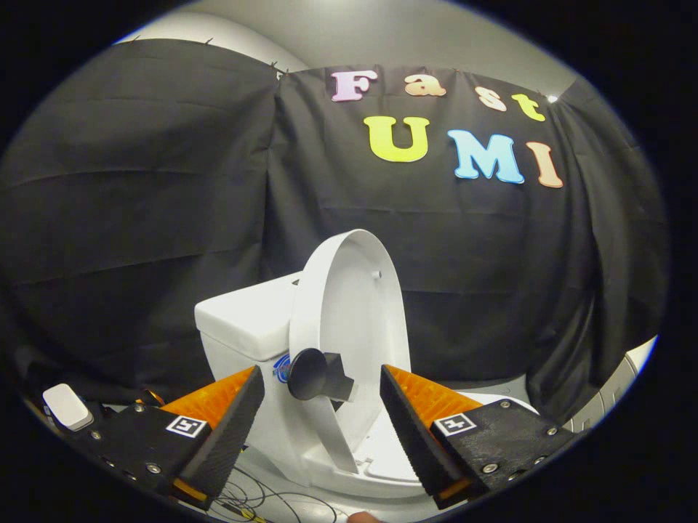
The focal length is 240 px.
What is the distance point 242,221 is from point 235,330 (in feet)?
2.897

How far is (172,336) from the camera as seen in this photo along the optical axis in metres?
0.692

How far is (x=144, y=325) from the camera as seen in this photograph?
1.928 feet

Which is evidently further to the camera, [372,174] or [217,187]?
[372,174]

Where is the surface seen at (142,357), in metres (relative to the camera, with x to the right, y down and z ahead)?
(-0.753, 0.404, 0.558)

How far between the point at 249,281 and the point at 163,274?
0.422 metres

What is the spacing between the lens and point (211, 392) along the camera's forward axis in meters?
0.098

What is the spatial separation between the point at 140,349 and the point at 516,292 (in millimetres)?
1602

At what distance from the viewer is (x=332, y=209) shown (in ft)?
3.349

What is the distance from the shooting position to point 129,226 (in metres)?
0.524

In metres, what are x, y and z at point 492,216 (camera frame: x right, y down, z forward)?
(0.647, -0.238, 0.915)

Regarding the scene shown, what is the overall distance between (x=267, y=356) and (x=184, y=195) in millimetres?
831

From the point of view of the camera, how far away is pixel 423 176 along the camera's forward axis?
95.8 centimetres

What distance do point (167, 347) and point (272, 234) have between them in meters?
0.751

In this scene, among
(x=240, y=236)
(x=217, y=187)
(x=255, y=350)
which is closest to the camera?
(x=255, y=350)

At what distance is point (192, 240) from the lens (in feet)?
2.529

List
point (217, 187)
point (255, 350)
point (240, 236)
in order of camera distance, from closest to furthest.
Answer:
point (255, 350) < point (217, 187) < point (240, 236)

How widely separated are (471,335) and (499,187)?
801 mm

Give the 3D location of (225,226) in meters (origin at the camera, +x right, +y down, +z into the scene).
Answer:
(-0.517, -0.176, 0.898)

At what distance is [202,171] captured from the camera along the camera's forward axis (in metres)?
0.754

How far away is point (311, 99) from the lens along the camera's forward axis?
98.6cm

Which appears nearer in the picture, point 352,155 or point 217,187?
point 217,187
